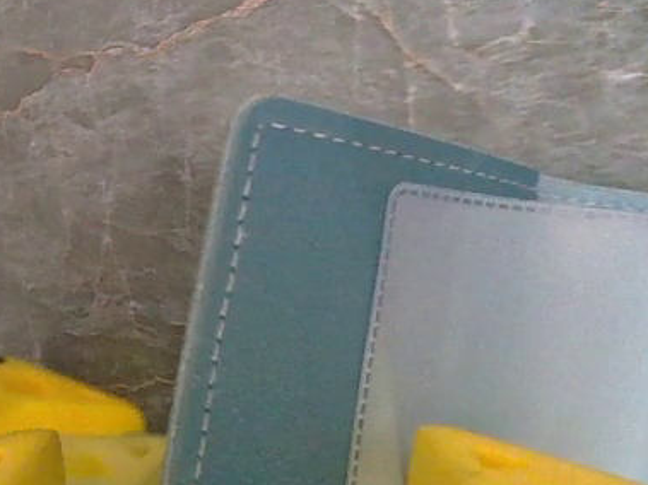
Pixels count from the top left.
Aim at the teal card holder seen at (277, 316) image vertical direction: up
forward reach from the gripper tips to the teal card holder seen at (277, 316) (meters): 0.011
